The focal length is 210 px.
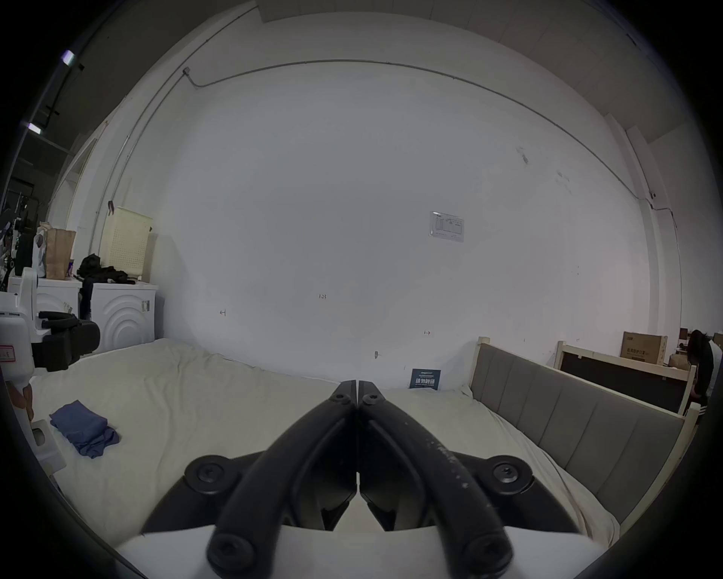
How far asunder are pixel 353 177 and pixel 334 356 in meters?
1.055

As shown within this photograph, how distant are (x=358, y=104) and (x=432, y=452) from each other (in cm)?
182.1

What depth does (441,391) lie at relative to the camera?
1068 mm

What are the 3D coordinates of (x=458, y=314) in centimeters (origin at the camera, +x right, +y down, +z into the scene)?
(56.0, 14.4, 115.7)

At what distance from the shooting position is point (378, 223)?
1175 millimetres

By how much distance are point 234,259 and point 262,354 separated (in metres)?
0.606

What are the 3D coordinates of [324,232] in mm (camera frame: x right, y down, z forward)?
(-209, -325, 1173)

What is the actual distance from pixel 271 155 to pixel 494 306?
1.762m

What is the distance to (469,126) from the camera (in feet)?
3.928

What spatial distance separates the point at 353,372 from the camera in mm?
1140

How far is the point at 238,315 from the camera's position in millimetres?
1154

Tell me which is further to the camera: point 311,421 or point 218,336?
point 218,336

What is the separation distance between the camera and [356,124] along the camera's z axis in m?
1.190

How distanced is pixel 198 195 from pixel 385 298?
5.059 ft

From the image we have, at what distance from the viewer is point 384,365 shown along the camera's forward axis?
3.753 ft

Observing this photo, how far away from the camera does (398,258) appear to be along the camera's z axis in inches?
46.01

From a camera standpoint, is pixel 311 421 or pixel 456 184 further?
pixel 456 184

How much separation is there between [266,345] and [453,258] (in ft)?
3.945

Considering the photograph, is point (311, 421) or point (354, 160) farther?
point (354, 160)

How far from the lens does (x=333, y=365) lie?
1.142 m

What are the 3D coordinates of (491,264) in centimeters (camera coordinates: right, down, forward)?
(81.2, -15.8, 116.8)
